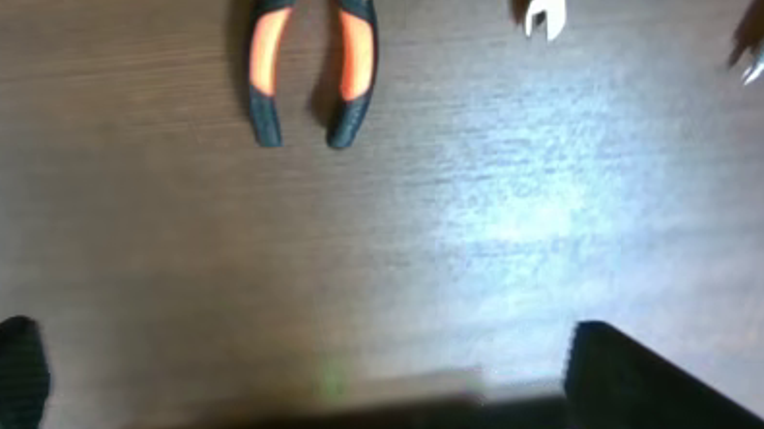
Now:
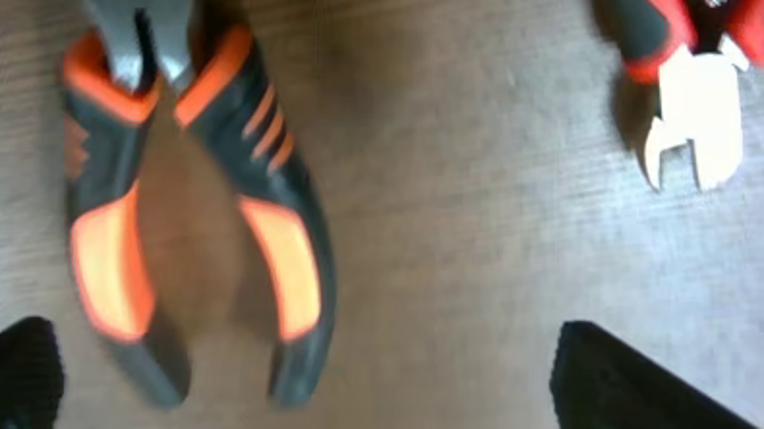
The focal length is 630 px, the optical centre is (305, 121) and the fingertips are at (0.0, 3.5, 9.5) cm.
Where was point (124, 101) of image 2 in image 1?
out of view
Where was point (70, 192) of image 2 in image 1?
[258, 3]
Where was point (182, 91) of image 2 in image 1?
out of view
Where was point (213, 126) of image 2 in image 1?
out of view
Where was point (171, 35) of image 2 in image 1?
out of view
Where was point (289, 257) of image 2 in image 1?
[361, 48]
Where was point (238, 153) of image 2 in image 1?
out of view
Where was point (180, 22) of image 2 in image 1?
out of view
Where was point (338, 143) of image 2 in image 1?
[386, 2]
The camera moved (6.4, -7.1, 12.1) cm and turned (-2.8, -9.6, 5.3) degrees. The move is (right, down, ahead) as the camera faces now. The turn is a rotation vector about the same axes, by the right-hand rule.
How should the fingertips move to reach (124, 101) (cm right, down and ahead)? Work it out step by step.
Same point in image 1: out of view, so can't triangulate
Depth ≈ 10.8 cm
Right of the camera = (x - centre x) × depth / focal length = (124 - 305) × 10.8 / 630 = -3.1 cm
Down from the camera = (y - centre y) × depth / focal length = (101 - 121) × 10.8 / 630 = -0.3 cm
From the fingertips = (right, down, depth) - fingertips = (-3.1, -0.3, 10.8) - (0.0, 3.5, 9.5) = (-3.1, -3.8, 1.3) cm
Between the fingers? no
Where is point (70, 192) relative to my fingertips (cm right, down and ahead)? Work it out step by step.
Same point in image 1: (258, 3)
Lens distortion: small
Corrected for the turn = (258, 3) rotated by (2.8, 9.6, -5.3) degrees = (351, -29)
Shift in x = 351 - 70 = 281 px
Pixels from centre = 351 - 305 = 46 px
Depth = (focal length × move right - pixels from centre × move ahead) / shift = (630 × 6.4 - 46 × 12.1) / 281 = (4032 - 556.6) / 281 = 3475.4 / 281 = 12.4 cm
Right of the camera = (x - centre x) × depth / focal length = (70 - 305) × 12.4 / 630 = -4.6 cm
Down from the camera = (y - centre y) × depth / focal length = (192 - 121) × 12.4 / 630 = 1.4 cm
From the fingertips = (right, down, depth) - fingertips = (-4.6, 1.4, 12.4) - (0.0, 3.5, 9.5) = (-4.6, -2.1, 2.9) cm
Between the fingers? no
